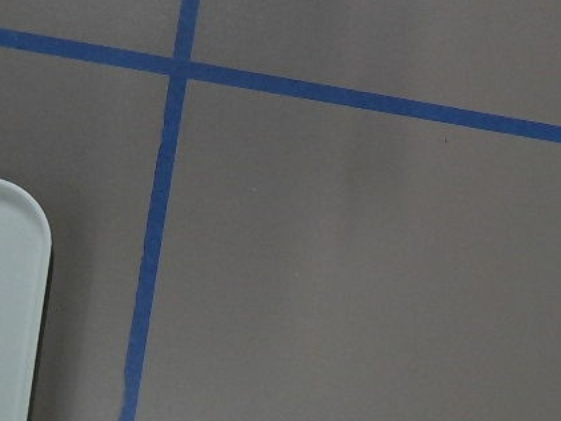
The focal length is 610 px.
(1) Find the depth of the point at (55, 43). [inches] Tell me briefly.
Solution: Somewhere near 13.7 in.
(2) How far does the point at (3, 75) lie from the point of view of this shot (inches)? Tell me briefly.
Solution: Close to 13.5 in.
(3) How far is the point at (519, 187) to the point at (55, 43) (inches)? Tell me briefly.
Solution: They're about 11.3 in apart.
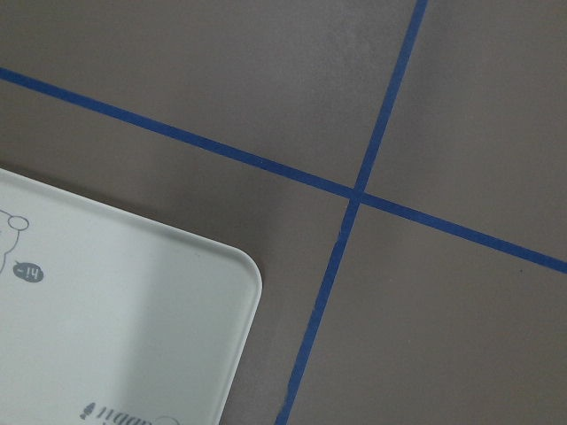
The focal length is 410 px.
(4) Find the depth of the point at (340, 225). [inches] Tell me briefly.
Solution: Somewhere near 14.7 in.
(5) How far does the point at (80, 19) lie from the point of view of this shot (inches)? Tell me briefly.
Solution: Close to 15.1 in.
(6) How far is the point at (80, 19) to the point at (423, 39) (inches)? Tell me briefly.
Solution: They're about 12.7 in apart.
